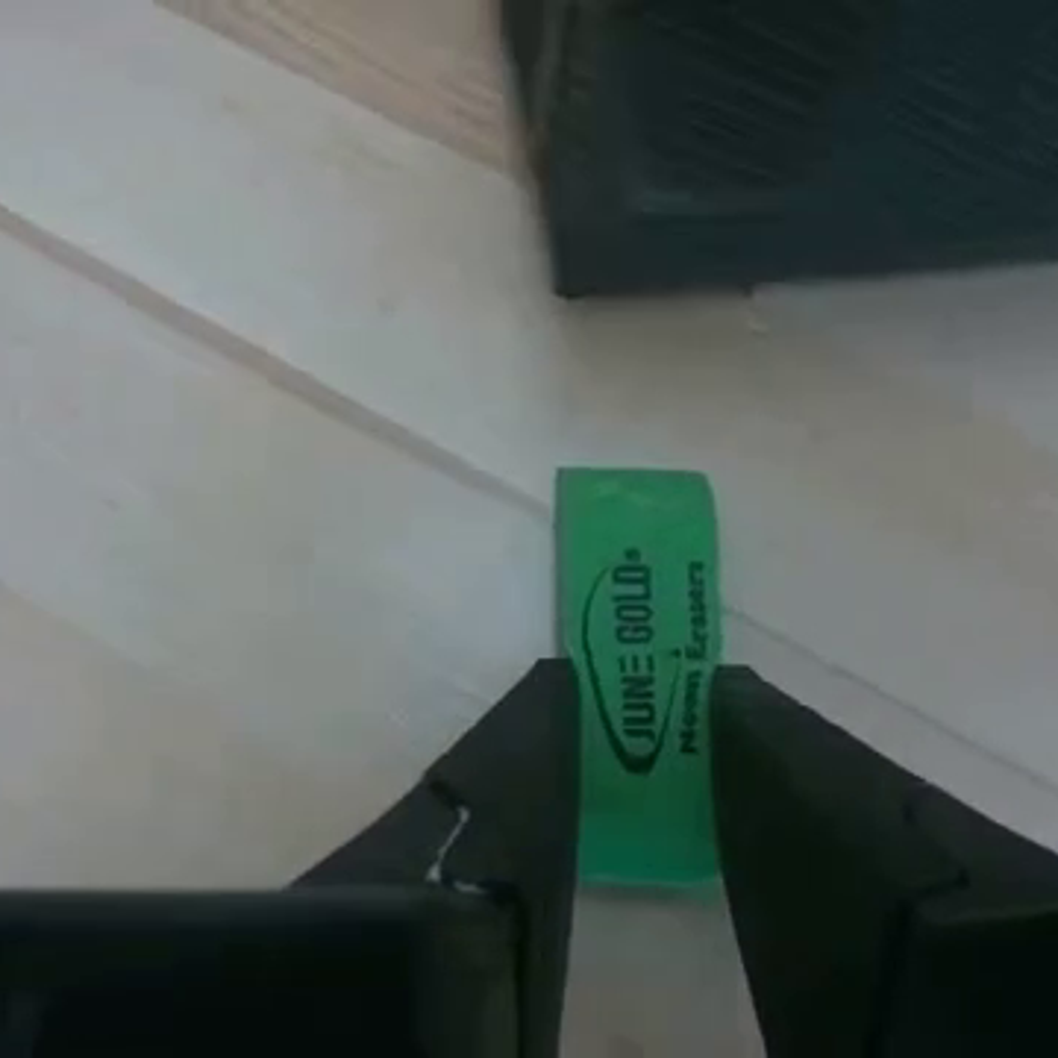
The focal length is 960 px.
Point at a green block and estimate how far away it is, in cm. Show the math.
Position in the image: (639, 527)
Endpoints: (634, 473), (648, 884)
Span in pixels = sqrt((648 - 634)^2 + (884 - 473)^2) = 411 px
True span ≈ 4.7 cm
Distance = focal length * true span / span in pixels = 960 * 4.7 / 411 = 11.0 cm
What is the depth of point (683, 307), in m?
0.14
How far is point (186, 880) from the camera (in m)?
0.10
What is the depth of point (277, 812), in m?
0.11
